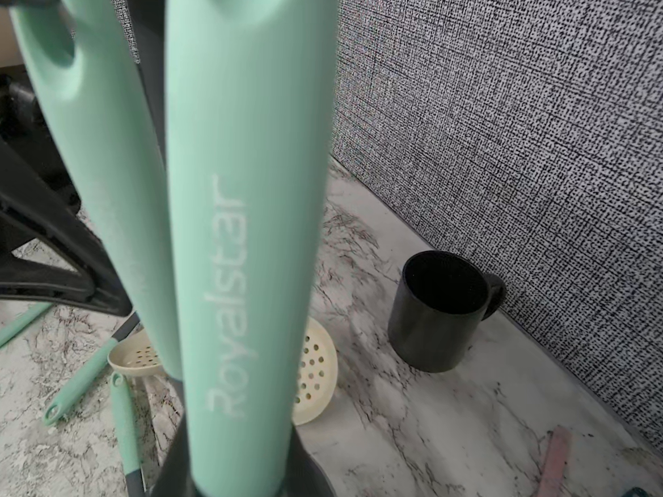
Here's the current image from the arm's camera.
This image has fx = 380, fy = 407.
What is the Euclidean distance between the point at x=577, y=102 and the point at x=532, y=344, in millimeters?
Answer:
Around 250mm, point to point.
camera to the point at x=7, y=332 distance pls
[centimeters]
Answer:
The depth is 41.9cm.
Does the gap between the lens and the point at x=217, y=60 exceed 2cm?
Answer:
yes
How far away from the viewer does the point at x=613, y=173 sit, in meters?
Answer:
It's 0.424m away.
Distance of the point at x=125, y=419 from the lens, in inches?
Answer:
Looks like 14.5in.
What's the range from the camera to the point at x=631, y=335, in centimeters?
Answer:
46.1cm from the camera.
